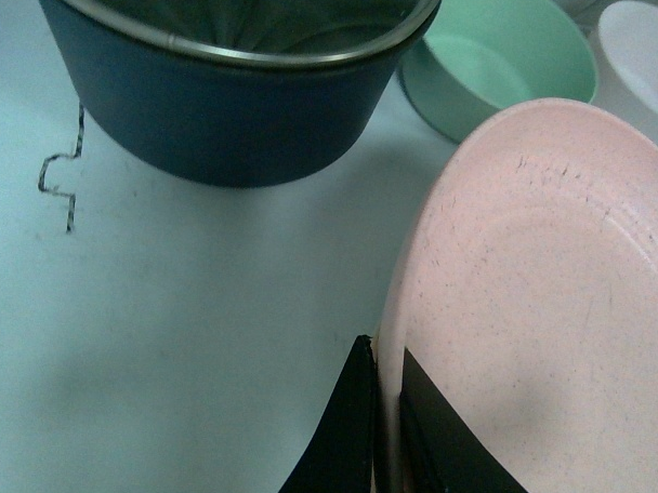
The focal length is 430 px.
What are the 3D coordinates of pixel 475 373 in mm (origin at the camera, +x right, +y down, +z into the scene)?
(44, 38, 129)

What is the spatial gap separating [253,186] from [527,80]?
0.677 feet

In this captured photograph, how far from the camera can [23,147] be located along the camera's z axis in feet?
0.646

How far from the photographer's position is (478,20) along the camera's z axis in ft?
0.966

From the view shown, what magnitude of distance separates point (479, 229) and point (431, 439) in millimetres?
95

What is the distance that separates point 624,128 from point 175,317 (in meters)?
0.194

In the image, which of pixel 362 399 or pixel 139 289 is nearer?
pixel 362 399

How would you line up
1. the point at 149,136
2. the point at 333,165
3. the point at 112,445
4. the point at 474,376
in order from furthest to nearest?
the point at 333,165 → the point at 149,136 → the point at 112,445 → the point at 474,376

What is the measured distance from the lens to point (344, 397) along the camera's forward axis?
77 millimetres

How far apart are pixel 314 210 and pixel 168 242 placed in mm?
72

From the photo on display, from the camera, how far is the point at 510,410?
13.1 centimetres

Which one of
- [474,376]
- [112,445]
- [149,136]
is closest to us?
[474,376]

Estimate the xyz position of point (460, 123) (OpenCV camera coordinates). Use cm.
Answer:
(7.6, -7.1, 25.0)

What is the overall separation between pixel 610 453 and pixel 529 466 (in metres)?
0.038

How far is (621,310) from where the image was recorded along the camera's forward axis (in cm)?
16.9

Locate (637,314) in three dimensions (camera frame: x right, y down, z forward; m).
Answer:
(0.124, 0.027, 0.172)

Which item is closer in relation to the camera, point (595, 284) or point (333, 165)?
point (595, 284)

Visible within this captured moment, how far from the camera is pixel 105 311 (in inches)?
6.86

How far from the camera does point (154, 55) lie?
0.433 ft

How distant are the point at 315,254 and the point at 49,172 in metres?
0.127

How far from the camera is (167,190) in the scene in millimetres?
205

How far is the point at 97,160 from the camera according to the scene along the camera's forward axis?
0.203m

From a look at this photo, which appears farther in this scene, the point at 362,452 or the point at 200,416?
the point at 200,416
